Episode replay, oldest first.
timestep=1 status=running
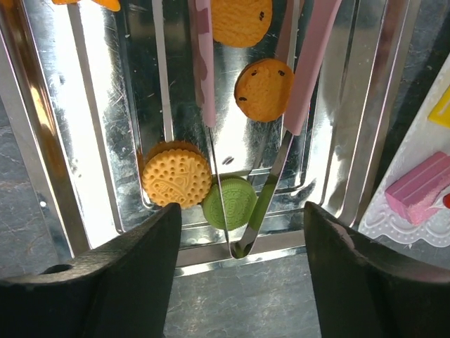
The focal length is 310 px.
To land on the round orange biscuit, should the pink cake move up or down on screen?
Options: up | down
up
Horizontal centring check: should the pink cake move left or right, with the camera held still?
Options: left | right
left
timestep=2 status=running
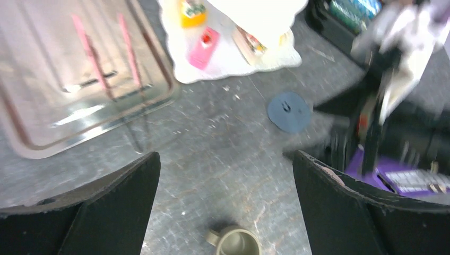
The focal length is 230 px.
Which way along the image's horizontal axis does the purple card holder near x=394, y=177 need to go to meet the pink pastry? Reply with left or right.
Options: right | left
left
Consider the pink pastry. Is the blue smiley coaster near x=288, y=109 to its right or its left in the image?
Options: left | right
right
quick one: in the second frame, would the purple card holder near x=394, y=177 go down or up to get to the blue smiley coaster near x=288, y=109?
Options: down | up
up
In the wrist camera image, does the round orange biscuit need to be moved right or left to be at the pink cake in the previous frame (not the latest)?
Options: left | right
right
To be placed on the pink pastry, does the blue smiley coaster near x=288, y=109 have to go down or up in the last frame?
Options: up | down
up
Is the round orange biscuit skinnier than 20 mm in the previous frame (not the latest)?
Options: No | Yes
No
